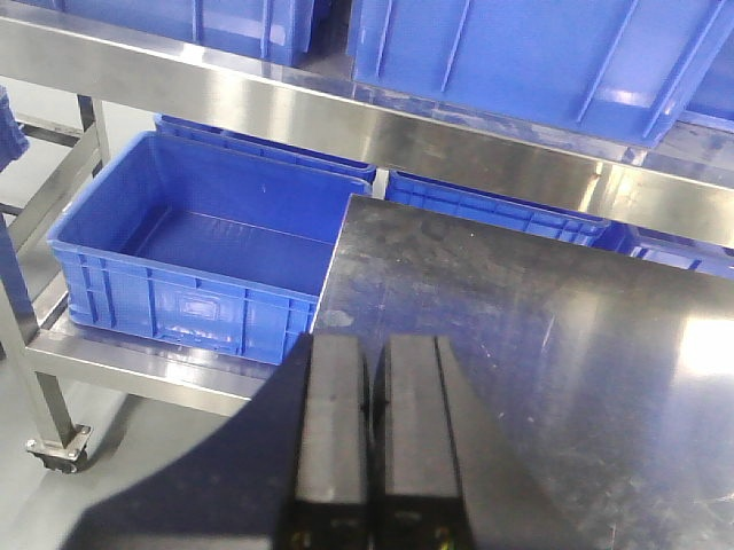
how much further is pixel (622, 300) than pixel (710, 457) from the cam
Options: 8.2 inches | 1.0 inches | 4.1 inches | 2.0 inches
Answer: 4.1 inches
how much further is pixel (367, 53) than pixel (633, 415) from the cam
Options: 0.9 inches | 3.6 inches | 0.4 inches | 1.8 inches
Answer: 3.6 inches
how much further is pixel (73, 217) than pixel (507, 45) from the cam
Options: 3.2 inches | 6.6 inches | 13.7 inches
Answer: 13.7 inches
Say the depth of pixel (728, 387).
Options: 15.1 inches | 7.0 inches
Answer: 15.1 inches
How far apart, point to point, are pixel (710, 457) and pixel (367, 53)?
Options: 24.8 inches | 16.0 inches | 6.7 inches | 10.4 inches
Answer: 16.0 inches
